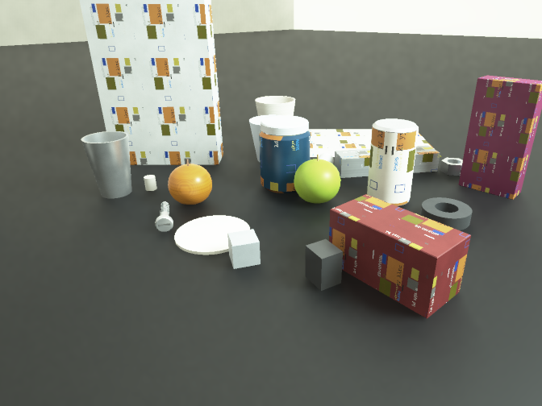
(1) farther from camera: the bolt at (164, 219) than the box at (400, 252)?
A) Yes B) No
Solution: A
(2) Judge whether the can at (392, 160) lies more than 100 centimetres away from the camera.
A) Yes B) No
Solution: B
(3) Next: the spot at (528, 247) or the spot at (158, 135), which is closer to the camera?
A) the spot at (528, 247) B) the spot at (158, 135)
Solution: A
(4) Give me the depth of the spot at (464, 218).
A) 242 centimetres B) 114 centimetres C) 54 centimetres D) 25 centimetres
Solution: C
